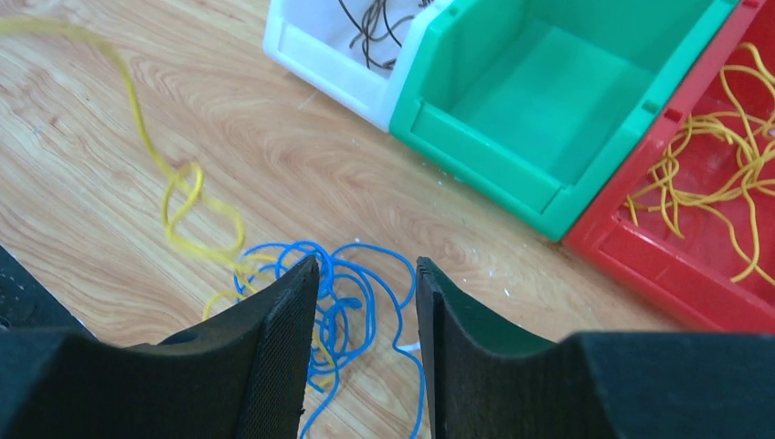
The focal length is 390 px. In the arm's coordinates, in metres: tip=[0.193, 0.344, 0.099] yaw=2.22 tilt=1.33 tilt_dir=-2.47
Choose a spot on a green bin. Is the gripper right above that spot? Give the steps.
Green bin: at (545, 78)
Going straight down, the gripper lands at: (387, 319)
Error right in the picture ≈ 0.118 m
Error up in the picture ≈ 0.172 m
Picture right, in the arm's axes = (cos(yaw), sin(yaw)) = (cos(2.22), sin(2.22)) = (-0.605, 0.797)
Picture up, in the arm's axes = (-sin(yaw), cos(yaw)) = (-0.797, -0.605)
Move = error right * picture right + error up * picture up = 0.118 * (-0.605, 0.797) + 0.172 * (-0.797, -0.605) = (-0.208, -0.010) m
New position = tip + move = (0.193, 0.344) + (-0.208, -0.010) = (-0.015, 0.334) m
Distance to move = sqrt((-0.208)^2 + (-0.010)^2) = 0.208 m
Lined up (within 0.02 m)? 0.208 >= 0.02, so no
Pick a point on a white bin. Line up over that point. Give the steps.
White bin: at (302, 36)
Going straight down, the gripper lands at: (387, 319)
Error right in the picture ≈ -0.054 m
Error up in the picture ≈ 0.182 m
Picture right, in the arm's axes = (cos(yaw), sin(yaw)) = (cos(2.22), sin(2.22)) = (-0.605, 0.797)
Picture up, in the arm's axes = (-sin(yaw), cos(yaw)) = (-0.797, -0.605)
Move = error right * picture right + error up * picture up = -0.054 * (-0.605, 0.797) + 0.182 * (-0.797, -0.605) = (-0.112, -0.153) m
New position = tip + move = (0.193, 0.344) + (-0.112, -0.153) = (0.081, 0.191) m
Distance to move = sqrt((-0.112)^2 + (-0.153)^2) = 0.190 m
Already lined up (within 0.02 m)? 0.190 >= 0.02, so no
